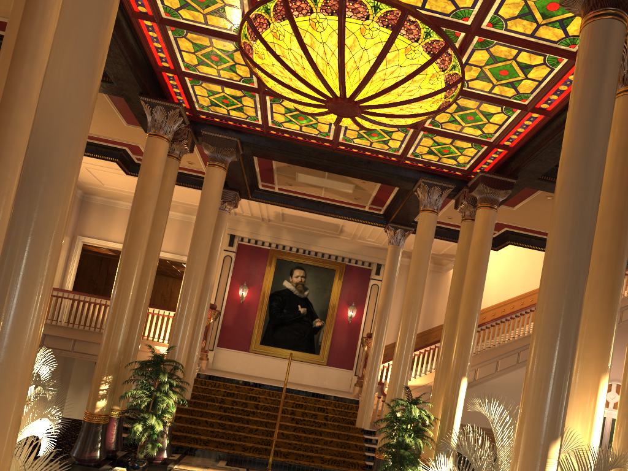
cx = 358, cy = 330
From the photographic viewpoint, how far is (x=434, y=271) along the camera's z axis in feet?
60.4

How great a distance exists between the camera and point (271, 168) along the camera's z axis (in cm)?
1152

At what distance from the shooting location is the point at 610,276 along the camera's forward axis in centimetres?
503

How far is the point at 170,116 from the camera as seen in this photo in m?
8.46

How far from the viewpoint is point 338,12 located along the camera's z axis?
5730mm

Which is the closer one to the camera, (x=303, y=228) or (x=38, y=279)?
(x=38, y=279)

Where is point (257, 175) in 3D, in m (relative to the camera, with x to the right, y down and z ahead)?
(-2.26, -3.49, 12.01)

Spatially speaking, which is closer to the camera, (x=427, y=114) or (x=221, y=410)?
(x=427, y=114)

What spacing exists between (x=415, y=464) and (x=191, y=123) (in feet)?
23.5

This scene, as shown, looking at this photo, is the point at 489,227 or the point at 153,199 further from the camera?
the point at 489,227

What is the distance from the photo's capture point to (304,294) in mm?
17549

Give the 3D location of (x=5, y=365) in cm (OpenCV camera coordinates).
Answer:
(-235, 24, 358)

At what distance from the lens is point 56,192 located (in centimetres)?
371

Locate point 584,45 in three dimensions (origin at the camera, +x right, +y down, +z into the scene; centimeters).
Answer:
(183, -232, 434)

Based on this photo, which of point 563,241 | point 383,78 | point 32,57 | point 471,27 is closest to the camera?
point 563,241

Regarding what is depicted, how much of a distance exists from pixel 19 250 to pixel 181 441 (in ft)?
26.2

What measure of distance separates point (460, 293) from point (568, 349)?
582 cm

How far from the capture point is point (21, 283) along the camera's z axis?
11.8 ft

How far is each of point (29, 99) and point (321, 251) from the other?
1291 centimetres

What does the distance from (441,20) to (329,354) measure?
12.6 m

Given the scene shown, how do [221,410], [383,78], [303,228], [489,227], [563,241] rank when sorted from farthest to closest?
1. [303,228]
2. [221,410]
3. [489,227]
4. [383,78]
5. [563,241]

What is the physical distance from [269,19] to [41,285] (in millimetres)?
4182

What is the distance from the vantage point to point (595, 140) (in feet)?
13.7
